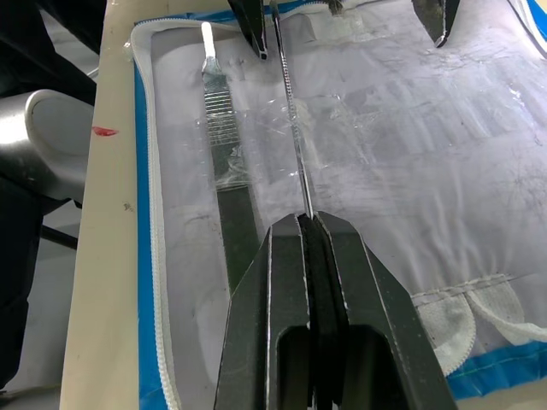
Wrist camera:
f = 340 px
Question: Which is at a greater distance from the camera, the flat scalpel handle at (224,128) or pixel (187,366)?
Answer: the flat scalpel handle at (224,128)

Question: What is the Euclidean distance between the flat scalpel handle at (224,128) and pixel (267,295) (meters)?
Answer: 0.076 m

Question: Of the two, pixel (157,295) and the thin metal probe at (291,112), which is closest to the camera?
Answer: pixel (157,295)

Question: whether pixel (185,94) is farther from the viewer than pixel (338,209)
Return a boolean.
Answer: true

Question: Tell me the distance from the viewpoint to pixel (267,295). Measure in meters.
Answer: 0.062 m

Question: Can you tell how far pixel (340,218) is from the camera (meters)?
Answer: 0.099 m

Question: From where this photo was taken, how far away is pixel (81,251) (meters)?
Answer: 0.104 m

